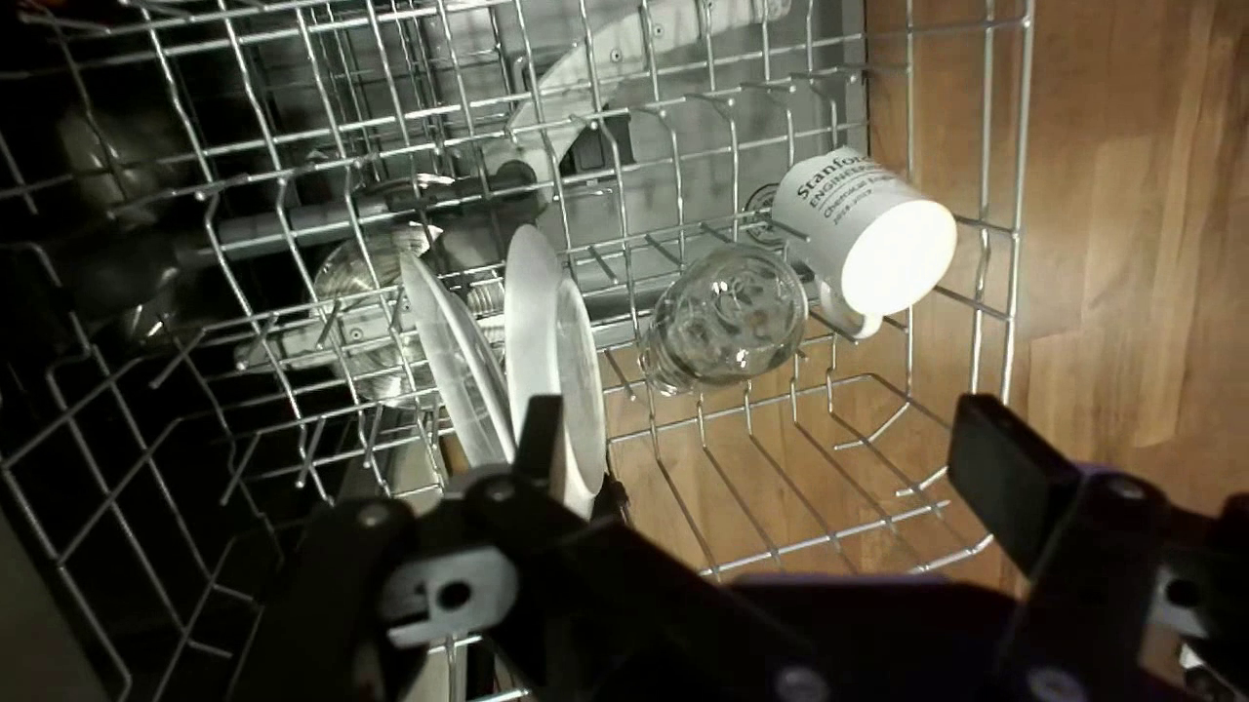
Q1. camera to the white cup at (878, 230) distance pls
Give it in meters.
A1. 0.427

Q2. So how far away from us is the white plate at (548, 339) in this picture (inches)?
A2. 14.5

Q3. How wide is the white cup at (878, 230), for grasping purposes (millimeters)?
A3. 75

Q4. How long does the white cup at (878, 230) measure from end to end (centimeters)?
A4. 11.8

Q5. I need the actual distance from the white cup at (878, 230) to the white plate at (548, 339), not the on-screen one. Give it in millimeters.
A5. 210

